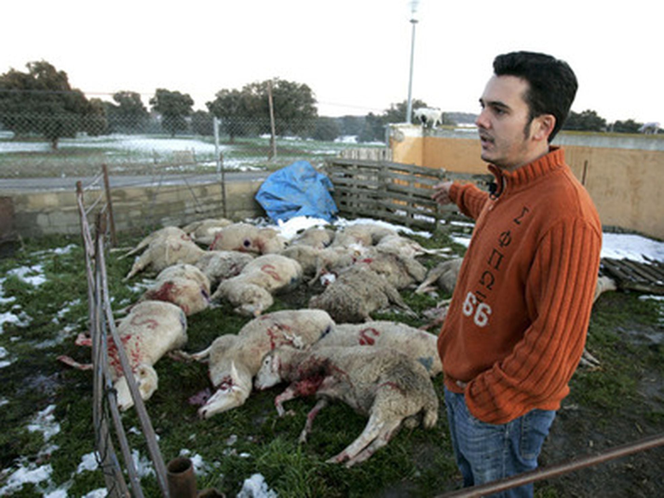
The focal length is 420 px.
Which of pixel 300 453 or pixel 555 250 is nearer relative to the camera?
pixel 555 250

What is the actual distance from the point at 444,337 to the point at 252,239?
21.4 feet

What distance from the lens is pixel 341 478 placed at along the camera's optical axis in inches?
129

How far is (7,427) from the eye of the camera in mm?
3844

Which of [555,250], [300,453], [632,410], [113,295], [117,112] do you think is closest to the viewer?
[555,250]

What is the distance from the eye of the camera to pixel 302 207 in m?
12.0

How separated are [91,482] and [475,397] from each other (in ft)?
10.1

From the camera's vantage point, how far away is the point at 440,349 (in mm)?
2316

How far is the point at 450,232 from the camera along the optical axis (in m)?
10.9

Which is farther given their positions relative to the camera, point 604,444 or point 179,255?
point 179,255

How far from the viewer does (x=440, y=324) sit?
5797mm

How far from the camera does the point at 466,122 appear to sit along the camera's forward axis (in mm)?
30828

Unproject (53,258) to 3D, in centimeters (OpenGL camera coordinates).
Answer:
(-526, -18, -799)

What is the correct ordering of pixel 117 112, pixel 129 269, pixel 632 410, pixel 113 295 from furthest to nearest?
pixel 117 112 > pixel 129 269 > pixel 113 295 > pixel 632 410

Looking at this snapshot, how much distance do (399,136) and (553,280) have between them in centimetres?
1613

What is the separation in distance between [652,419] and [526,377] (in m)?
3.70

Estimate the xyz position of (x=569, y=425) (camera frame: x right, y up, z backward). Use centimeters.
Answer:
(225, -168, -402)

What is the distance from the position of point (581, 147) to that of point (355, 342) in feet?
42.0

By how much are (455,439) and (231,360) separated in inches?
103

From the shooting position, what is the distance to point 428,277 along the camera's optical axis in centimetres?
723

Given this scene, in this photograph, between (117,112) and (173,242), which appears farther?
(117,112)

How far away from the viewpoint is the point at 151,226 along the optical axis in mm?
10281

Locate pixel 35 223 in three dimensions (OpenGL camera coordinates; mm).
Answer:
(-6361, 549, -9094)
